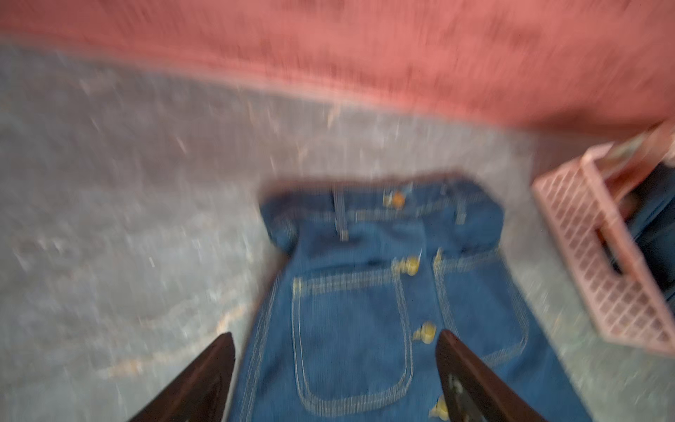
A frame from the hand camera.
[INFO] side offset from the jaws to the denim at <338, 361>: Right: 0.2 inches.
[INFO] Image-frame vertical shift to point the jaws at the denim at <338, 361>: Down.
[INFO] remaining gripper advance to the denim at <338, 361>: 3.7 inches.
